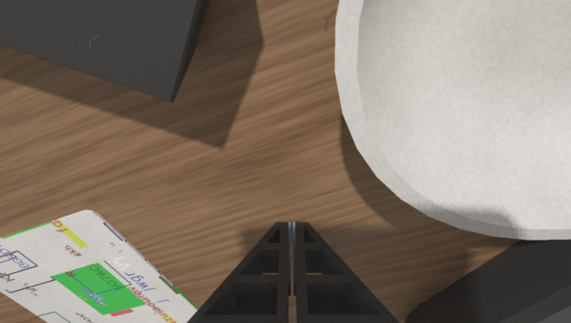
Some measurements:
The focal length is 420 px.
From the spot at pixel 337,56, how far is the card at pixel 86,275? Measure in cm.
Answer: 11.1
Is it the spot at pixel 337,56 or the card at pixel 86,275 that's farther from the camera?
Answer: card at pixel 86,275
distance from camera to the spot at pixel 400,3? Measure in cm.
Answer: 6.5
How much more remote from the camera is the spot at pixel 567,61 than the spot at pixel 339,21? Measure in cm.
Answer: 2.3
